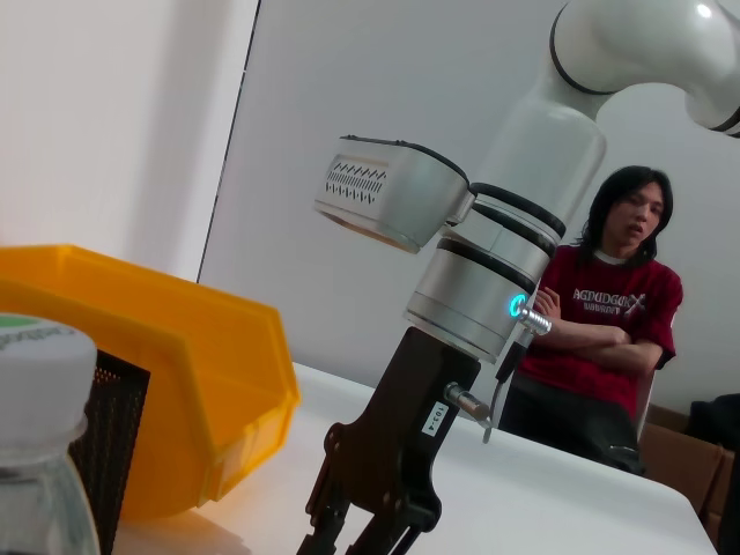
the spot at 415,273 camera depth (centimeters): 82.1
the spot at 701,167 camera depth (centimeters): 232.1
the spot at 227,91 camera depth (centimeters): 80.2
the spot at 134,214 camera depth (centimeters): 69.6
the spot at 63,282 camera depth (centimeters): 54.2
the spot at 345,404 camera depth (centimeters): 72.4
